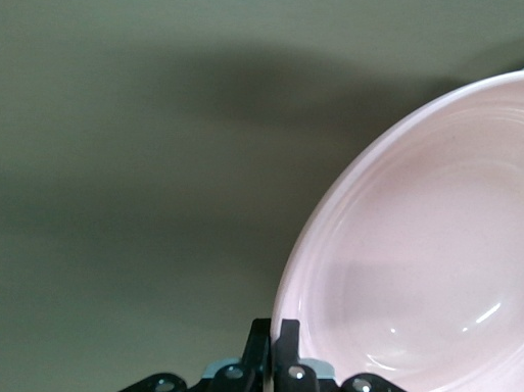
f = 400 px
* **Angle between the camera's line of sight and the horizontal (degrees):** 65
